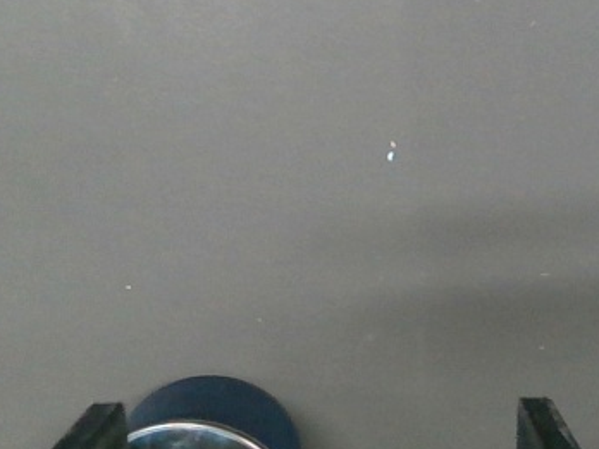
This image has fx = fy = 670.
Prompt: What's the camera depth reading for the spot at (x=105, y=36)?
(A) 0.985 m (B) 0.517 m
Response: (B)

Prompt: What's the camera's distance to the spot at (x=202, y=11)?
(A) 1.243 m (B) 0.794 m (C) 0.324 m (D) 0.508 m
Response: (D)

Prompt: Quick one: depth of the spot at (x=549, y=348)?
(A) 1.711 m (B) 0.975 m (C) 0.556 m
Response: (C)

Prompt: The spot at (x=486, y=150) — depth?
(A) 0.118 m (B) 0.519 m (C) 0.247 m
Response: (B)

